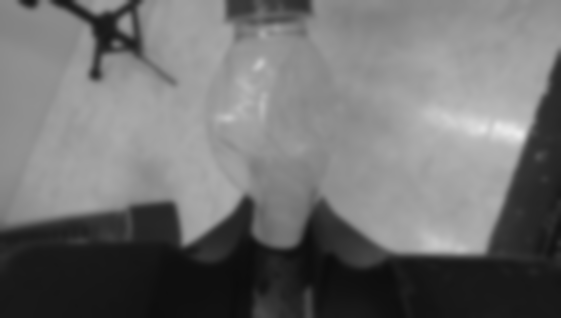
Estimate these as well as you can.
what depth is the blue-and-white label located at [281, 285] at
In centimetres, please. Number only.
10.7

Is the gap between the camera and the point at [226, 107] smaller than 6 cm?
no

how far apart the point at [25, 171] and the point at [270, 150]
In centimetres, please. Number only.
65.0

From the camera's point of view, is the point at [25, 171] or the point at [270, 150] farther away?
point at [25, 171]

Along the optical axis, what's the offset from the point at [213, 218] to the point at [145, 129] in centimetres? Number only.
7.4

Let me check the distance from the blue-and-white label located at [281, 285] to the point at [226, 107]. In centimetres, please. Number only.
6.8

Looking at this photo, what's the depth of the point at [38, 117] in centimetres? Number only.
52.7

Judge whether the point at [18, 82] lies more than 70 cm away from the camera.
no

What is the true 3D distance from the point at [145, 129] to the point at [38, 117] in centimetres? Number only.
27.5

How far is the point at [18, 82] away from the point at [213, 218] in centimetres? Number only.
44.9

